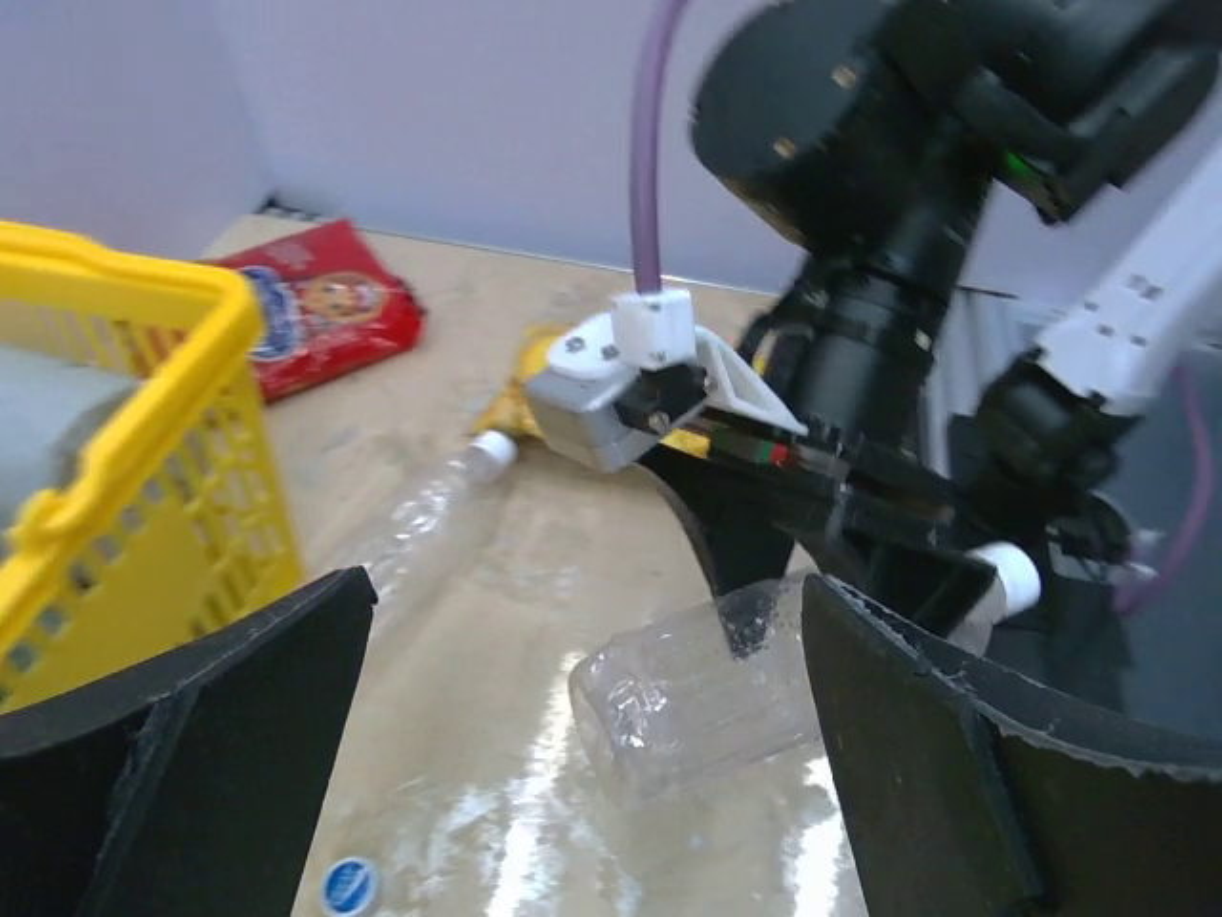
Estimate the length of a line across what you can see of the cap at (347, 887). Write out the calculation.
Actual span ≈ 2.7 cm
Edges: (323, 887), (377, 887)
Span in the image = 377 − 323 = 54 px
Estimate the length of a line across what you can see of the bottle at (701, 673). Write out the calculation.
Actual span ≈ 6.0 cm
Edges: (678, 614), (738, 768)
Span in the image = √((738 − 678)² + (768 − 614)²) = 165 px
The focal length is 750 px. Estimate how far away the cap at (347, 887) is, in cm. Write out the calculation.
Depth = focal length × actual span / span in the image = 750 × 2.7 / 54 = 37.5 cm
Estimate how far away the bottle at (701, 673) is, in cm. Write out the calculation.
Depth = focal length × actual span / span in the image = 750 × 6.0 / 165 = 27.3 cm
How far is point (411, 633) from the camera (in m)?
0.499
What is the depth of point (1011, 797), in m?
0.069
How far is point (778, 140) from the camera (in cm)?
19.9
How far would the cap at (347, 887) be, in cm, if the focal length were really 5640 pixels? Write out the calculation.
Depth = focal length × actual span / span in the image = 5640 × 2.7 / 54 = 282.0 cm
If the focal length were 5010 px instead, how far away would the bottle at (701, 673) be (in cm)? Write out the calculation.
Depth = focal length × actual span / span in the image = 5010 × 6.0 / 165 = 182.2 cm
